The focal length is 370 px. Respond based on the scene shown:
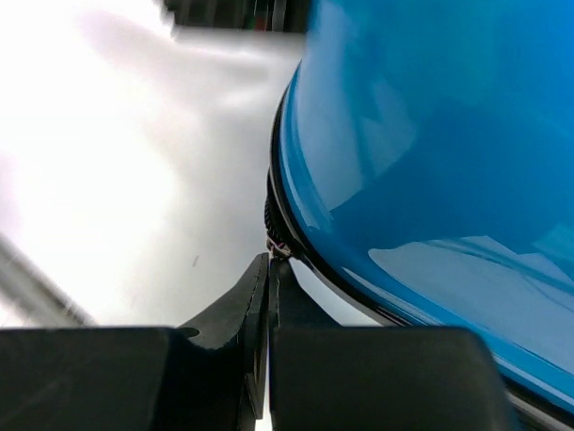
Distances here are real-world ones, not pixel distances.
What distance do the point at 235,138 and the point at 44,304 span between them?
0.165 meters

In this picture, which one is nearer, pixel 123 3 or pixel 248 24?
pixel 248 24

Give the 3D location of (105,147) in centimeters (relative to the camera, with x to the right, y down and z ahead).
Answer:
(-12.9, -4.9, 25.4)

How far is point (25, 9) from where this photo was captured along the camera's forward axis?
284 millimetres

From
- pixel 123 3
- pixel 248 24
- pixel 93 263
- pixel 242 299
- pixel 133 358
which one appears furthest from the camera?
pixel 123 3

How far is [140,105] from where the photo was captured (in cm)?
26.5

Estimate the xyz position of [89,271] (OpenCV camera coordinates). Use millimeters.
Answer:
(-126, 36, 229)

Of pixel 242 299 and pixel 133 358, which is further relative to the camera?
pixel 242 299

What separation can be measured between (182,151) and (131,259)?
0.268 feet

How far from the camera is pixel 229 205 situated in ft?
0.813

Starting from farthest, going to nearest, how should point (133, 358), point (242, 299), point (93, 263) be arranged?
1. point (93, 263)
2. point (242, 299)
3. point (133, 358)

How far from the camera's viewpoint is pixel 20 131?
254 mm

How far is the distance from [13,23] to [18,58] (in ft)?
0.117

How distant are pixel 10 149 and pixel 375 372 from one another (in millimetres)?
306

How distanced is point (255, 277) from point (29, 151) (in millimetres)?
229

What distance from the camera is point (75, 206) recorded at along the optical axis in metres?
0.240

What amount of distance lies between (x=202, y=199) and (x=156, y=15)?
6.52 inches

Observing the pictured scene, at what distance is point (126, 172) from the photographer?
0.819ft

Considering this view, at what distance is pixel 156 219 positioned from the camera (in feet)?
0.793

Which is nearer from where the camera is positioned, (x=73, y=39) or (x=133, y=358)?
(x=133, y=358)

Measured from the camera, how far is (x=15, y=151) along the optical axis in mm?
249

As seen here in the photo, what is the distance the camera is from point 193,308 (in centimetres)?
22.7

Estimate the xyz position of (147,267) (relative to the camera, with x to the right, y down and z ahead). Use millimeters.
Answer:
(-90, 33, 232)
